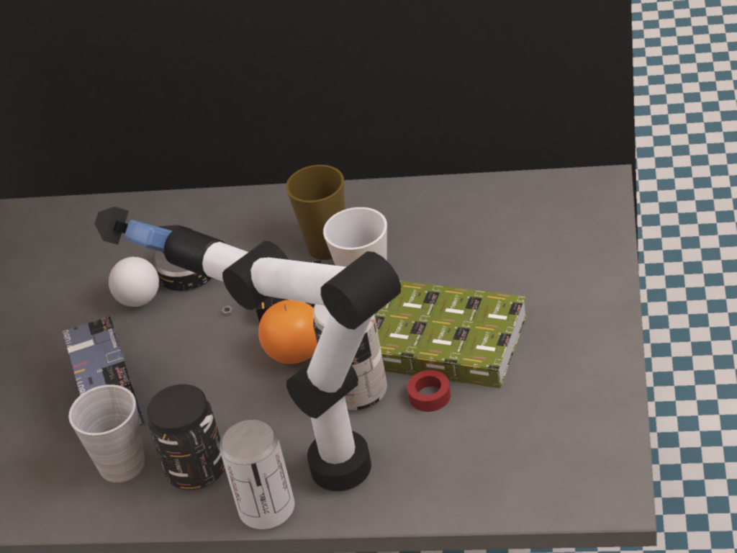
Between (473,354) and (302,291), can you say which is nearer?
(302,291)

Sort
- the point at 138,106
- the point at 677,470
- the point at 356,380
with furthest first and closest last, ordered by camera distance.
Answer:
the point at 677,470 → the point at 138,106 → the point at 356,380

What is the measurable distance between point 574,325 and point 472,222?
24.9 centimetres

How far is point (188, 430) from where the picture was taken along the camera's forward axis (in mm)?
1814

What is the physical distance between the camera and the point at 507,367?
1.959 m

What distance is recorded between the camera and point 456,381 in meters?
1.953

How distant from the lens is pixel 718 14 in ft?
12.005

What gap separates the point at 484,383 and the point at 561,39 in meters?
0.578

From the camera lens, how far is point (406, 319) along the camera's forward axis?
2.000 meters

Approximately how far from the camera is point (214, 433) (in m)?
1.849

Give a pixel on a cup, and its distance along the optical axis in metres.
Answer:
(115,444), 1.851 metres

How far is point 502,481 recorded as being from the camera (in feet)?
5.998

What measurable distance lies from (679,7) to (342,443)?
218.9 cm

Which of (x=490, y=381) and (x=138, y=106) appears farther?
(x=138, y=106)

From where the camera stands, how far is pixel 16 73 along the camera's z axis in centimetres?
236.9

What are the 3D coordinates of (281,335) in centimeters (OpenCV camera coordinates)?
(-10.7, 7.3, 196.5)

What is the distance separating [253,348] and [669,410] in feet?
3.336

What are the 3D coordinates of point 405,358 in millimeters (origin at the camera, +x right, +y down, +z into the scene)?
(46, 100, 1954)
